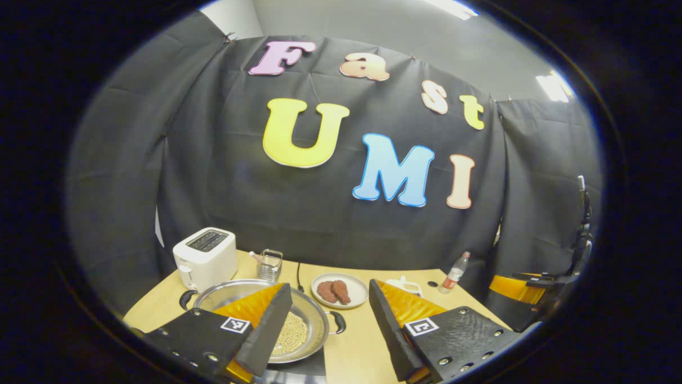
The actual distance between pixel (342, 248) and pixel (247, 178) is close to 21.6 inches.
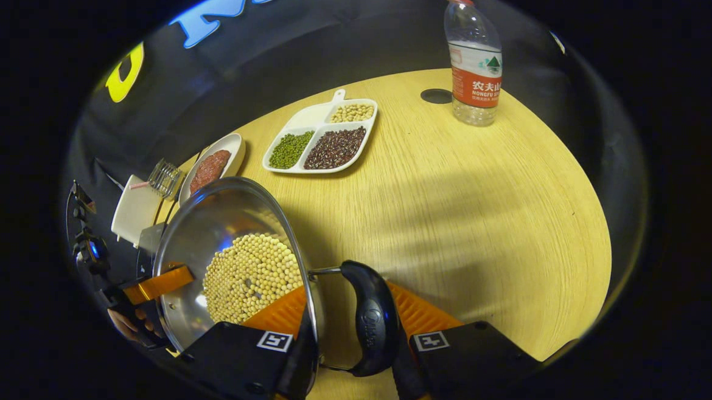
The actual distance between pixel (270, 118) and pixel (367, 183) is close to 13.5 inches.
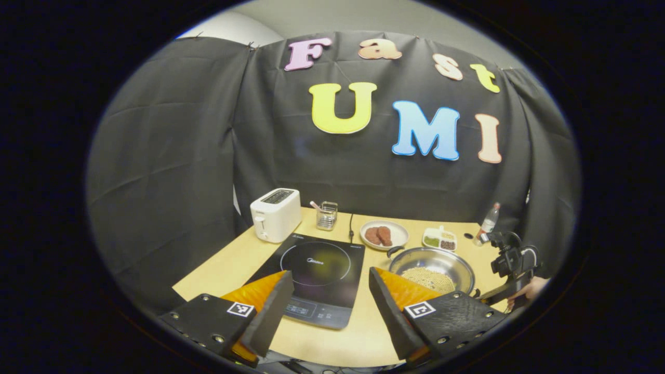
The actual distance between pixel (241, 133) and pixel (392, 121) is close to 34.5 inches.
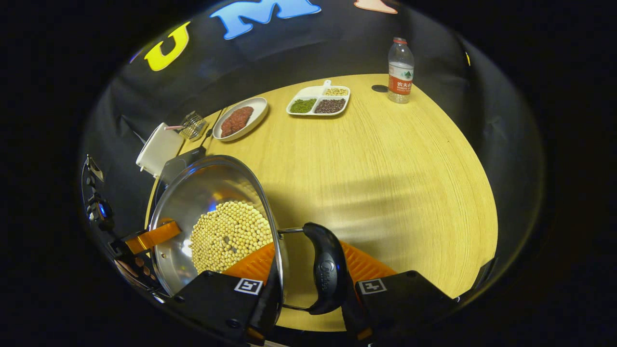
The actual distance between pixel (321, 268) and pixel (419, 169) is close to 9.2 inches.
